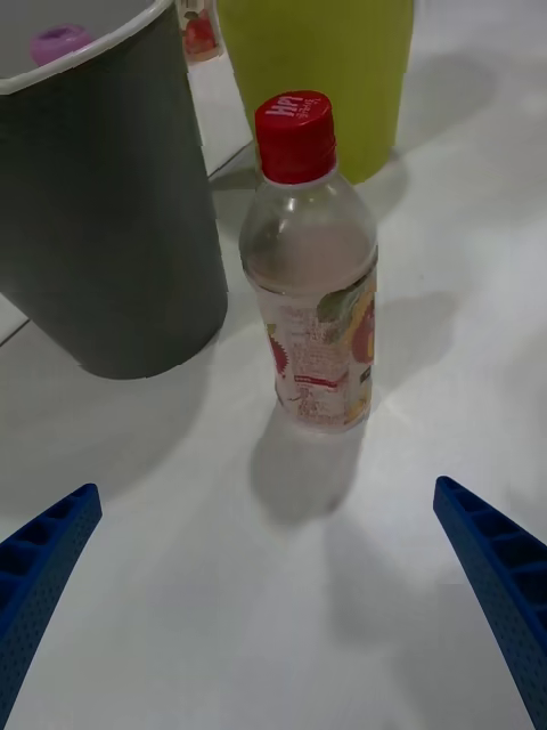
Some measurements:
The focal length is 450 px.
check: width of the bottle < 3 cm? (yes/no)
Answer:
no
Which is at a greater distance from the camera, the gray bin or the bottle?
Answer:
gray bin
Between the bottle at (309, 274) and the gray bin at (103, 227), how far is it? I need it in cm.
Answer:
12.7
